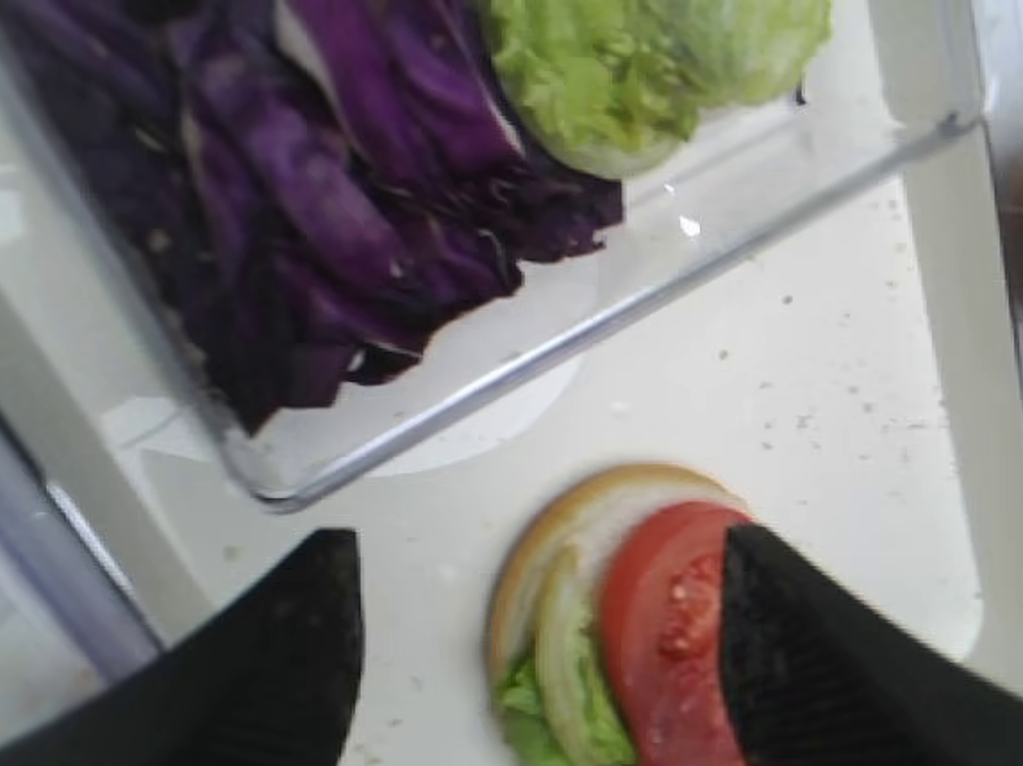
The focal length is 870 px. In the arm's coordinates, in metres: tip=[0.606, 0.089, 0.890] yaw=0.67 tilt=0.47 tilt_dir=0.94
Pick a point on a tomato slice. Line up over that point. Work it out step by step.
Tomato slice: pixel (661, 599)
Going straight down, the gripper lands at: (352, 408)
Gap right in the picture ≈ 0.069 m
Gap up in the picture ≈ -0.051 m
Picture right, in the arm's axes = (cos(yaw), sin(yaw)) = (cos(0.67), sin(0.67)) = (0.784, 0.621)
Picture up, in the arm's axes = (-sin(yaw), cos(yaw)) = (-0.621, 0.784)
Move = gap right × picture right + gap up × picture up = 0.069 × (0.784, 0.621) + (-0.051) × (-0.621, 0.784) = (0.086, 0.003) m
New position = tip + move = (0.606, 0.089) + (0.086, 0.003) = (0.692, 0.092) m
Distance to move = √(0.086² + 0.003²) = 0.086 m
Lined up to begin with (within 0.02 m)? 0.086 ≥ 0.02, so no
